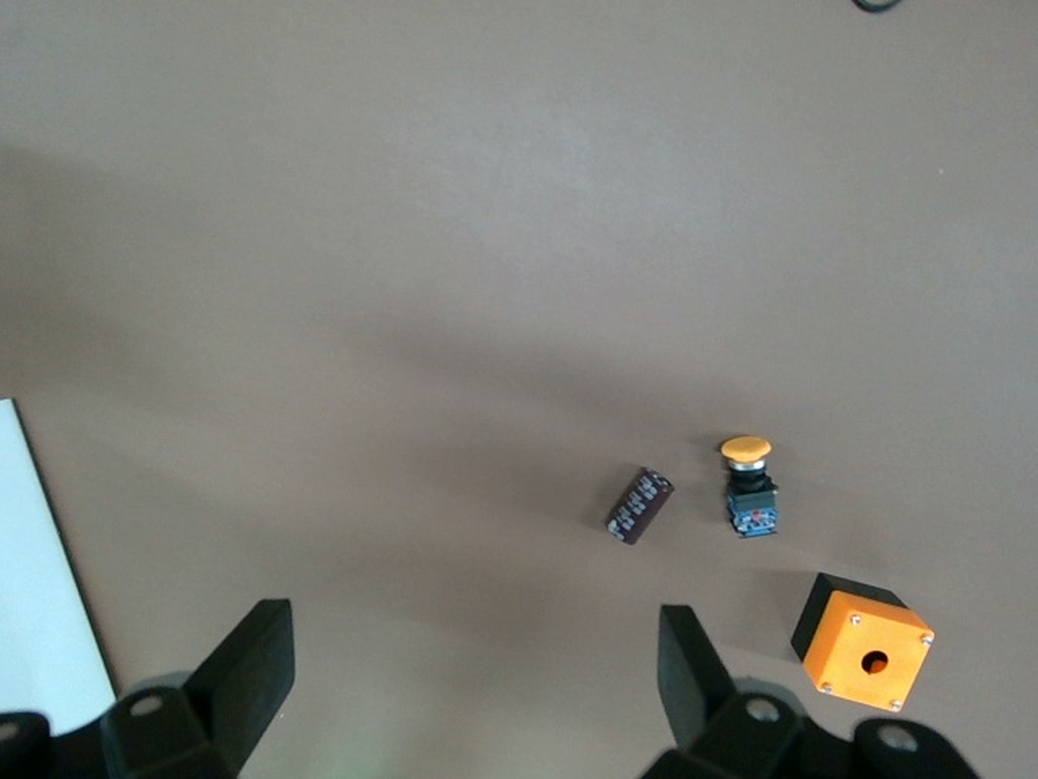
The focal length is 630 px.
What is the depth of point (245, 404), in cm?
55.3
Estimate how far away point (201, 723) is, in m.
0.113
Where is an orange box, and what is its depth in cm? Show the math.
Position in the image: (863, 643)
Edge pixels: (839, 696), (882, 589)
Size in pixels = sqrt((882 - 839)^2 + (696 - 589)^2) = 115 px
Physical size ≈ 9.8 cm
Distance from the camera = focal length * physical size / size in pixels = 630 * 9.8 / 115 = 53.7 cm
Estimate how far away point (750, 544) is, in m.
0.553
